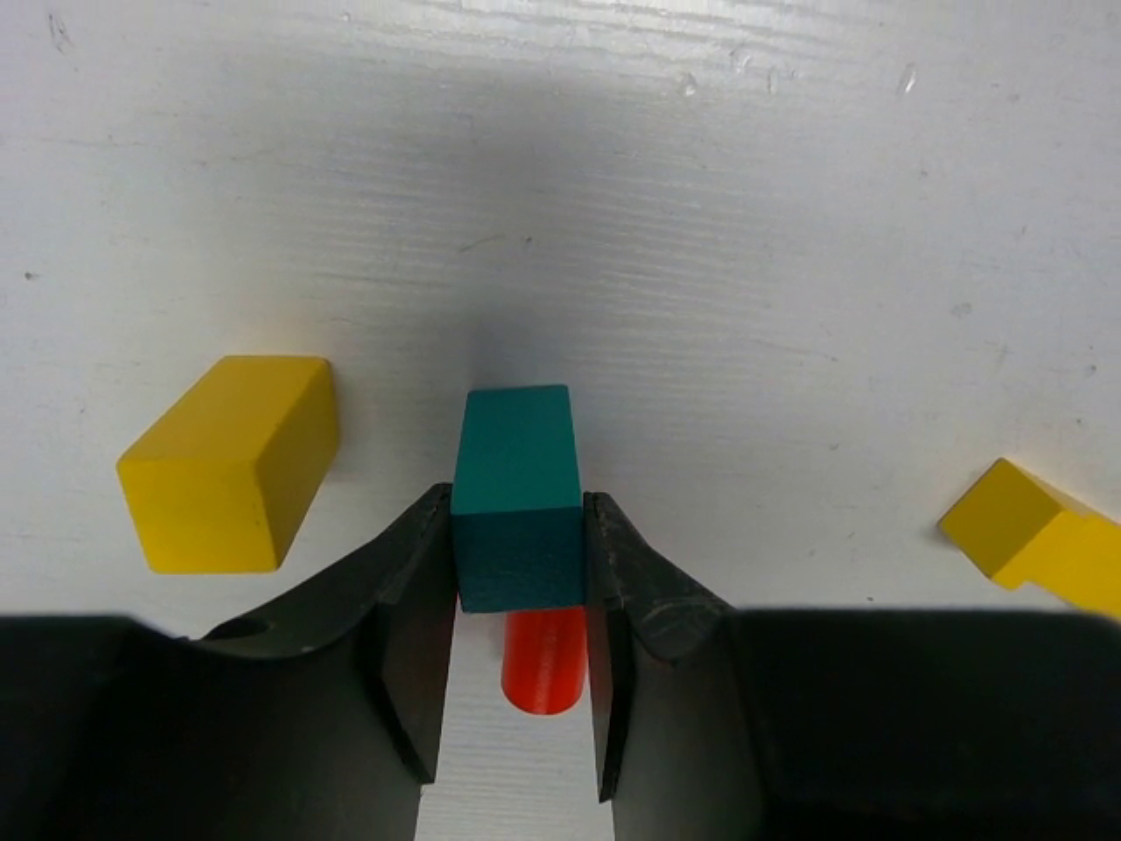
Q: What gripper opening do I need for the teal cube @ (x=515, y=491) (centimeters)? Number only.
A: 2.5
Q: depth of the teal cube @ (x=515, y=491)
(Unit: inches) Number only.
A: 5.3
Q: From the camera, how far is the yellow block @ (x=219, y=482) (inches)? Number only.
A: 4.8
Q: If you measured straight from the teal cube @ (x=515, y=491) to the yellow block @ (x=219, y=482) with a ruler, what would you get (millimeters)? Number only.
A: 53
